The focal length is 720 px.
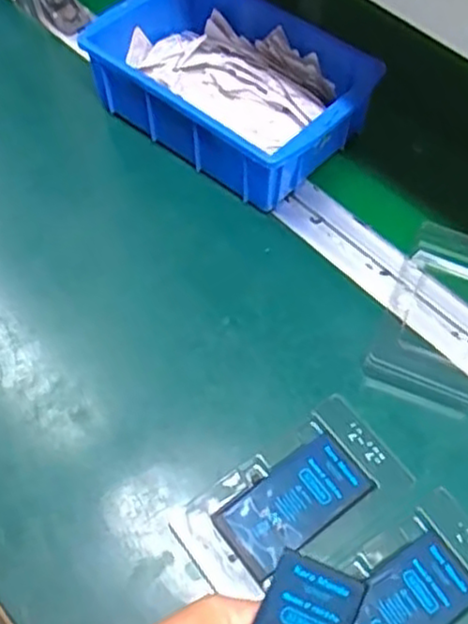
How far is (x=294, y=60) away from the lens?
1.823ft

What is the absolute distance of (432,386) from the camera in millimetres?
446

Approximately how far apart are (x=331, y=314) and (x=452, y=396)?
0.094 m

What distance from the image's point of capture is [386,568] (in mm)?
393

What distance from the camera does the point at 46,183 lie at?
55.2 cm

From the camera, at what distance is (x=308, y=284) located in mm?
496

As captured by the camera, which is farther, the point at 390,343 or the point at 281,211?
the point at 281,211

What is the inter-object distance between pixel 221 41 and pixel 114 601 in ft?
1.371

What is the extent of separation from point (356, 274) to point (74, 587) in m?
0.270

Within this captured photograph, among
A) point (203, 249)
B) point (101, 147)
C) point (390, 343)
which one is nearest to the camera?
point (390, 343)

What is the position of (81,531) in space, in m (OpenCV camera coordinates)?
(-0.087, 0.126, 0.414)

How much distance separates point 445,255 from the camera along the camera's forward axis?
499mm

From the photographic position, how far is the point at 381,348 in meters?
0.456

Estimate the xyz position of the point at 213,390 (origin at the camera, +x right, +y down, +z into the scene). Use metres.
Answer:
(-0.013, 0.050, 0.459)

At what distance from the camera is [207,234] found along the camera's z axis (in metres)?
0.517

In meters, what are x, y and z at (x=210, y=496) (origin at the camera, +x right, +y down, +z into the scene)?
(-0.013, 0.107, 0.416)

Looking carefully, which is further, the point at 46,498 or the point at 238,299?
the point at 238,299

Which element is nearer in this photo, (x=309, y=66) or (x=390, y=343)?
(x=390, y=343)

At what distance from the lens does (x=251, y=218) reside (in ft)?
1.727

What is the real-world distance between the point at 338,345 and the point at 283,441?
0.076 metres

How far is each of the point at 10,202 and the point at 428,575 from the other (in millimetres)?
387

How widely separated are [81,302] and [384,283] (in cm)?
21.2

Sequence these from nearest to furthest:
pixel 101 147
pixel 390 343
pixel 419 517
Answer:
pixel 419 517, pixel 390 343, pixel 101 147
